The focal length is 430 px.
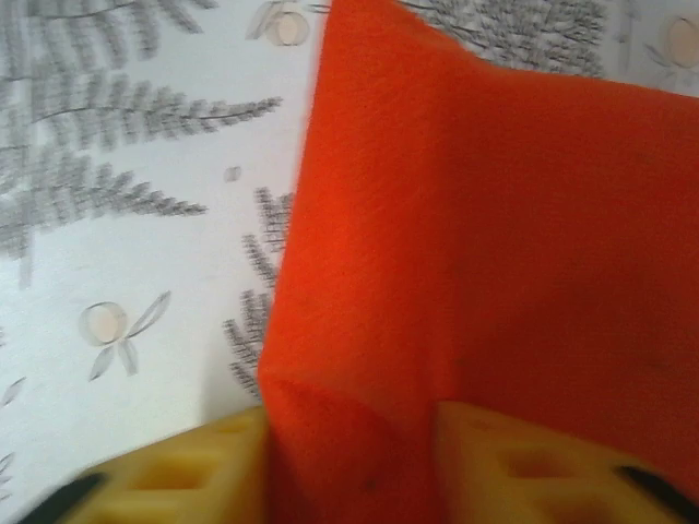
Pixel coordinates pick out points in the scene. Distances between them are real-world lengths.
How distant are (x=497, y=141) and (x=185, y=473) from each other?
0.087m

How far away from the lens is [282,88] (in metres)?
0.091

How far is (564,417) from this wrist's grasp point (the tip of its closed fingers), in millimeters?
46

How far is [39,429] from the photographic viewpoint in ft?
0.280

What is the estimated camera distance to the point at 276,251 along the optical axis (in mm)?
93

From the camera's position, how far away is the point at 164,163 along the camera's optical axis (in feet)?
0.288

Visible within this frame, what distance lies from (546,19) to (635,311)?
73mm

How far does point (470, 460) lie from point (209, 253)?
0.064 m

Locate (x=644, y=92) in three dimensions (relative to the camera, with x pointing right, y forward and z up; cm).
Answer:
(6.6, 9.5, 3.8)

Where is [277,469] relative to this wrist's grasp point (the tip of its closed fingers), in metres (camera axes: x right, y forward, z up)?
(-0.016, -0.009, -0.006)

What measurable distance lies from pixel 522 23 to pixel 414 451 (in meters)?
0.101

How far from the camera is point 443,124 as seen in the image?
0.283 ft

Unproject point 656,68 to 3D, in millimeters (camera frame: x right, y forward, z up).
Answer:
(78, 108, 50)

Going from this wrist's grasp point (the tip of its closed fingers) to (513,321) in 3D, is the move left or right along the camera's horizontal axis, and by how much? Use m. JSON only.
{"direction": "right", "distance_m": 0.034}

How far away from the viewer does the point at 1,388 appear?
0.084 m

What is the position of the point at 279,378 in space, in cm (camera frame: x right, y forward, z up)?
(-1.5, 8.4, -2.3)

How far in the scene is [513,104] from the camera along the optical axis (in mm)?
89

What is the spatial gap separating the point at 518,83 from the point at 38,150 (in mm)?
99

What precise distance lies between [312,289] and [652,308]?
0.078 meters

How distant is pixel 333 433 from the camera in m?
0.083

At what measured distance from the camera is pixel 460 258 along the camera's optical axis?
0.089 meters
